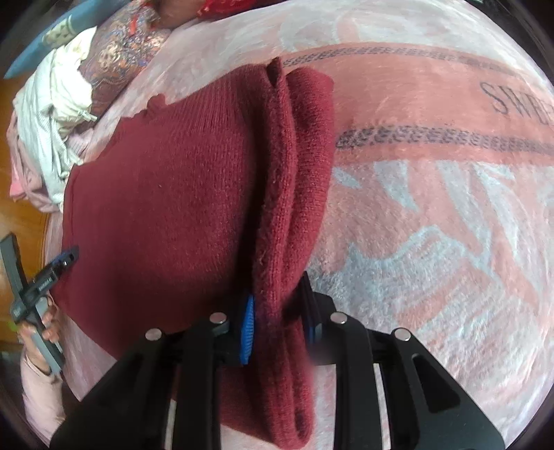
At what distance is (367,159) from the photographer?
11.6 cm

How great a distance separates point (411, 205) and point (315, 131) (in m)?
0.068

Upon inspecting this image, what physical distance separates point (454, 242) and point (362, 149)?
0.259 ft

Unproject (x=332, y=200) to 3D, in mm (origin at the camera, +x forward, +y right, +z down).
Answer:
(119, 31, -15)

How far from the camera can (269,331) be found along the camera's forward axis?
0.095 metres

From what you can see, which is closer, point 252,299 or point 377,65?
point 252,299

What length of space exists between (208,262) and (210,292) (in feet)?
0.057

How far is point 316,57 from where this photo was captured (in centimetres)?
15.1

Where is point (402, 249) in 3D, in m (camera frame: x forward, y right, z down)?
(0.100, 0.066, 0.012)

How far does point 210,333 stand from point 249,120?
120 mm

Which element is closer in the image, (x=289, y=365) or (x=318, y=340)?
(x=318, y=340)

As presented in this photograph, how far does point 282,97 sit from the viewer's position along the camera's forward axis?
0.362ft

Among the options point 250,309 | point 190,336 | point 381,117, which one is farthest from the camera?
point 381,117

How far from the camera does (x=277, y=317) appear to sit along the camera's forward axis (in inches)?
3.77

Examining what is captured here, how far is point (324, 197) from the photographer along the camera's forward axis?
0.360 feet

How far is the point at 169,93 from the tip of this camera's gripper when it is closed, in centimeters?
30.4

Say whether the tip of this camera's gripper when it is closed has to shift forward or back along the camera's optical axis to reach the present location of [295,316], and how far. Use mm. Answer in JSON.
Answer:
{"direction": "back", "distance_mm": 29}

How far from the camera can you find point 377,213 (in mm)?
108

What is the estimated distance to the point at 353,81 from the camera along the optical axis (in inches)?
5.18

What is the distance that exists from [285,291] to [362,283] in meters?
0.041

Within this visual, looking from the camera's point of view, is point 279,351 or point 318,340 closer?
point 318,340

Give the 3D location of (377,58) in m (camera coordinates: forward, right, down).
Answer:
(0.129, 0.089, -0.151)

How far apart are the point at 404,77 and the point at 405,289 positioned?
16.0 cm

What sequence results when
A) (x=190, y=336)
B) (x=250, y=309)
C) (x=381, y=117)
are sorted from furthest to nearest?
1. (x=381, y=117)
2. (x=250, y=309)
3. (x=190, y=336)

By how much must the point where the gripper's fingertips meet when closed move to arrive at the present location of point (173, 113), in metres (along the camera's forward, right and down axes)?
(0.037, -0.101, -0.146)

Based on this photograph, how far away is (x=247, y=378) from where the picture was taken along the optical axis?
9.5 centimetres

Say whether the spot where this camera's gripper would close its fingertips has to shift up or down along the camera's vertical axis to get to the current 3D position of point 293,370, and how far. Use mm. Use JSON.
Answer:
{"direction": "down", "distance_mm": 38}
